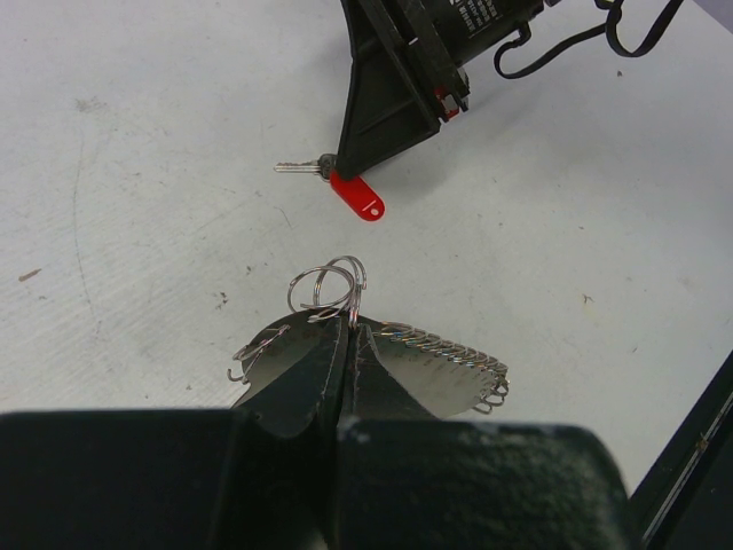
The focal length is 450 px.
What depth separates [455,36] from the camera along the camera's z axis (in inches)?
9.67

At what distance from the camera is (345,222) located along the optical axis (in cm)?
32.1

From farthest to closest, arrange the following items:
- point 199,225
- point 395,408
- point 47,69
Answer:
point 47,69
point 199,225
point 395,408

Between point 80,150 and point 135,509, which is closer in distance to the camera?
point 135,509

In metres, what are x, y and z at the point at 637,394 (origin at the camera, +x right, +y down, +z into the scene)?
(0.195, 0.082, 0.318)

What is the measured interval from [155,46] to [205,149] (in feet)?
0.34

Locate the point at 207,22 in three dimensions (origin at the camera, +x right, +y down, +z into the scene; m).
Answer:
(-0.128, -0.211, 0.365)

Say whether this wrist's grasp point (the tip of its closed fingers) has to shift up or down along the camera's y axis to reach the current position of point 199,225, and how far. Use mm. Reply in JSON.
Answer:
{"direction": "up", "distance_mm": 54}

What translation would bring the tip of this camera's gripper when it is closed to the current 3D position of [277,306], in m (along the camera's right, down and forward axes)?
(-0.051, 0.000, 0.140)

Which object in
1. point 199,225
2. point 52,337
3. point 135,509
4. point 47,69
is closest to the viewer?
point 135,509

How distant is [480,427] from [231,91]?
366 millimetres

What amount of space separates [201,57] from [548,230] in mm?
305

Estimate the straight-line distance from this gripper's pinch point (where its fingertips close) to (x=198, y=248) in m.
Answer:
0.18

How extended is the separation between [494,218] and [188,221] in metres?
0.22

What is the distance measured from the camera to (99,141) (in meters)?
0.31

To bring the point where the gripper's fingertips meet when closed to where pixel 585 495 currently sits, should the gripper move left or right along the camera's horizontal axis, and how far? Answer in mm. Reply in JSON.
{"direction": "right", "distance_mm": 20}

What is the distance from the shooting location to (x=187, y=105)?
0.33 metres

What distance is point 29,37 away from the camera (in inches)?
12.89

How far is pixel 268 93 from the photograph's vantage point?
350 millimetres

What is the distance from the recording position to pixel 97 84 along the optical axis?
12.75 inches

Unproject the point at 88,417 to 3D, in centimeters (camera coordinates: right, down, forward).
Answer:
(-2.1, 1.0, 3.4)

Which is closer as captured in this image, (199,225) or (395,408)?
(395,408)

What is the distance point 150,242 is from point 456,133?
25.0 cm

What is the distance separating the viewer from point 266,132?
33.7cm

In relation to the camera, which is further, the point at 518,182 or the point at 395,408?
the point at 518,182

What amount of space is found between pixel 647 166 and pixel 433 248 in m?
0.23

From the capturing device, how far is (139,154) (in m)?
0.31
